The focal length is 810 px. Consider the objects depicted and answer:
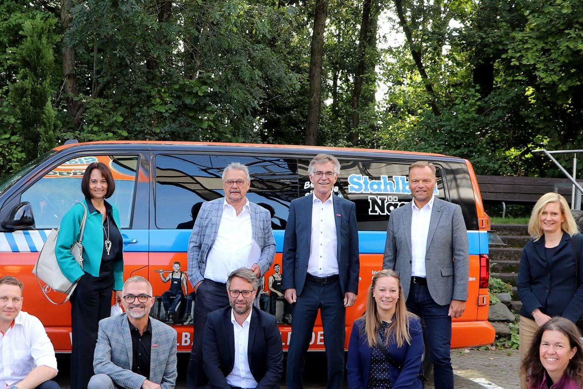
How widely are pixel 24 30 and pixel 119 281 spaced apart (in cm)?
957

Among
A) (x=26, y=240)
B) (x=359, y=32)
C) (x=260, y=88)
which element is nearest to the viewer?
(x=26, y=240)

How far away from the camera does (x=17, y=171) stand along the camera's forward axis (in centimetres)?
725

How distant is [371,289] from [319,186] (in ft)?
3.70

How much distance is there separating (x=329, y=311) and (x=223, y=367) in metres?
1.16

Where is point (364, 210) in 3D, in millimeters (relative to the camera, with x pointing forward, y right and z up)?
(7281, 636, -150)

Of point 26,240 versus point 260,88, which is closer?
point 26,240

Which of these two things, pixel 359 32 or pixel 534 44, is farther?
pixel 359 32

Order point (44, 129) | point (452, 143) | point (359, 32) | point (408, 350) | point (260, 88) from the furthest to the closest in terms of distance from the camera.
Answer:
point (359, 32), point (452, 143), point (260, 88), point (44, 129), point (408, 350)

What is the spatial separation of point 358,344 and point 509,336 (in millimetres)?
5813

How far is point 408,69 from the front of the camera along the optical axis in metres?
27.4

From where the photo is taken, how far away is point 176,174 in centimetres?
699

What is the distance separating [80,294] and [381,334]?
2.19 metres

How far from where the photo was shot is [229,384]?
537 cm

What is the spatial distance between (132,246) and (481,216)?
3.17 metres

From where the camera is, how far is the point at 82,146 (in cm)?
692

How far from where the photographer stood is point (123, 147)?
22.9 feet

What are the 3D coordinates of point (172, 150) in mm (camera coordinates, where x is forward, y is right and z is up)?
(7044, -1034, 382)

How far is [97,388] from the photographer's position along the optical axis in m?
4.76

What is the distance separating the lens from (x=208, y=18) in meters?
15.1

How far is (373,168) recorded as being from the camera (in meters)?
7.41

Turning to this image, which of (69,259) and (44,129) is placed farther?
(44,129)

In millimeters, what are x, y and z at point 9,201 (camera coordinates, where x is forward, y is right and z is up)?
(6611, -2356, -54)
